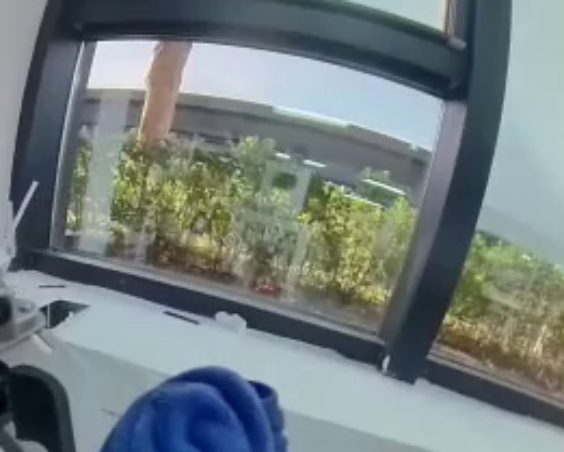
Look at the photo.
How far is the spot at pixel (424, 355) from me, looking through this camera? Answer in a sentence.
From the viewpoint of this photo, the spot at pixel (424, 355) is 0.621 m away.
Tell me how far into the scene the spot at pixel (87, 329) sits, measured from the camera. Answer in a sentence.
Measured from the camera, the spot at pixel (87, 329) is 0.433 m away.
Could you estimate how far the spot at pixel (63, 226) is from the camera? Answer in a sentence.
The image puts the spot at pixel (63, 226) at a depth of 0.757 m.
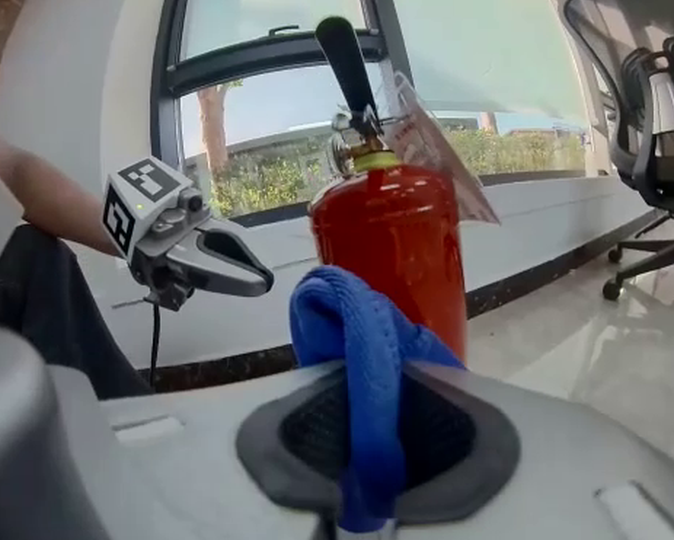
How far is the cloth at (354, 360) from me, looking through this camera? Answer in a sentence.
From the viewpoint of this photo, the cloth at (354, 360) is 0.083 m away.
Tell me how far into the scene the spot at pixel (197, 351) sits, measured from the camera. Answer in a sentence.
Measured from the camera, the spot at pixel (197, 351) is 0.557 m away.
Could you estimate how far the spot at pixel (492, 121) is from the camera? Answer in a sentence.
The image puts the spot at pixel (492, 121) at a depth of 0.744 m.
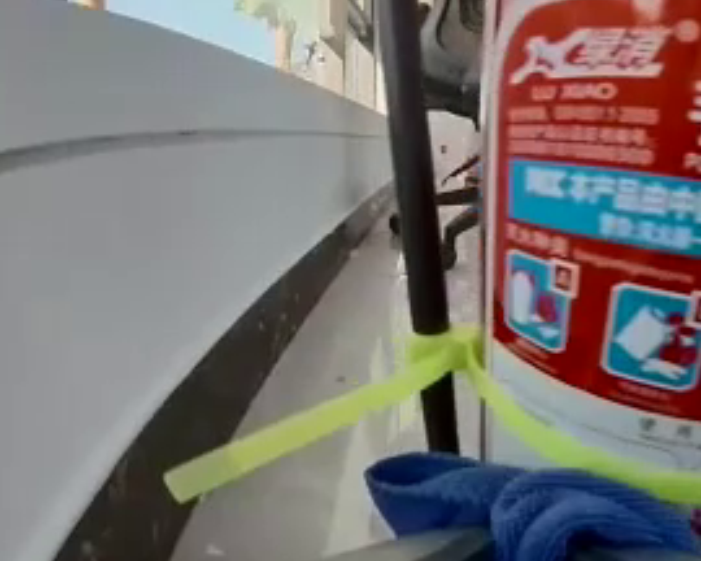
How far is the spot at pixel (629, 227) from me, looking through this camera? Answer in a sentence.
From the viewpoint of this photo, the spot at pixel (629, 227) is 0.056 m away.
Tell me how far into the scene the spot at pixel (344, 146) sits, measured from the camera. Answer in a sentence.
Measured from the camera, the spot at pixel (344, 146) is 0.990 m away.
Could you estimate how far the spot at pixel (229, 505) is from the camera? Answer in a sentence.
The image puts the spot at pixel (229, 505) at a depth of 0.330 m.
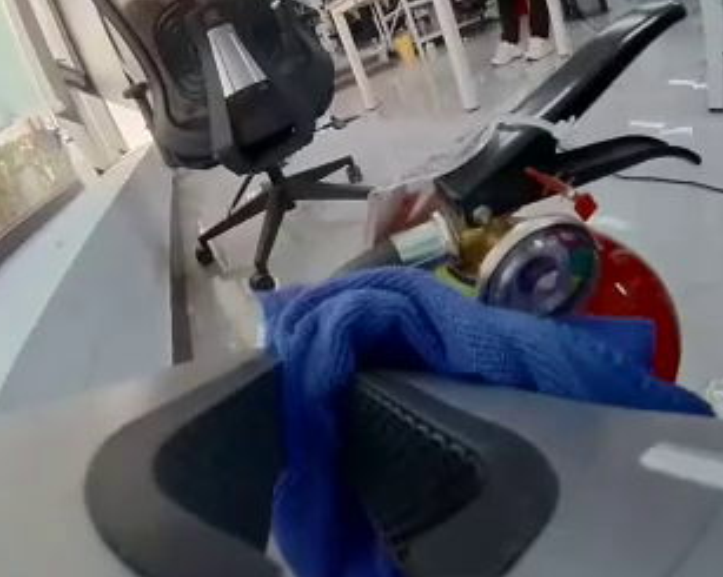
How far is the blue cloth at (370, 347) from me, looking through this camera? Answer in a sentence.
From the viewpoint of this photo, the blue cloth at (370, 347) is 0.101 m away.
Tell me how far into the scene the spot at pixel (269, 203) sits, measured from the camera. Answer in a sentence.
Measured from the camera, the spot at pixel (269, 203) is 1.012 m away.
Could you estimate how far the spot at pixel (274, 52) is from the camera? Answer in a sentence.
The image puts the spot at pixel (274, 52) at a depth of 0.681 m.
